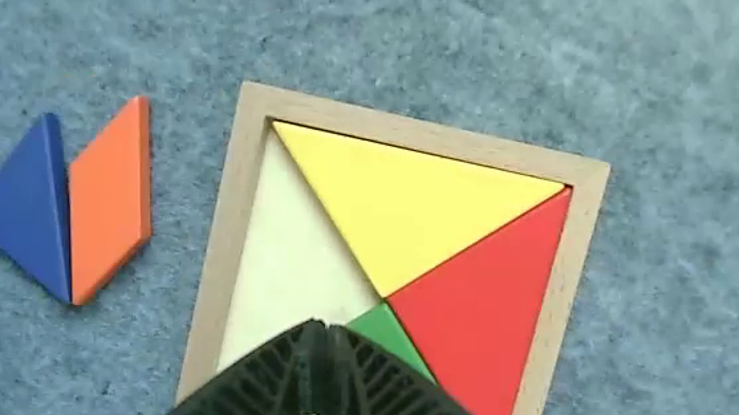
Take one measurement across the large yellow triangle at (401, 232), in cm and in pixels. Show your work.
Real size ≈ 4.7 cm
Endpoints: (388, 295), (419, 152)
Size in the image = √((419 − 388)² + (295 − 152)²) = 146 px
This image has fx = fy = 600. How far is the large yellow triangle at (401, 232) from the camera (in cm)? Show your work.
Distance = focal length × real size / size in the image = 600 × 4.7 / 146 = 19.3 cm
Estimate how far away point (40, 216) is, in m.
0.201
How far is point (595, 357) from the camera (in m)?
0.198
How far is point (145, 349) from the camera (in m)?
0.212
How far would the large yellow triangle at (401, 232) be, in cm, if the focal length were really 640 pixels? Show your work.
Distance = focal length × real size / size in the image = 640 × 4.7 / 146 = 20.6 cm
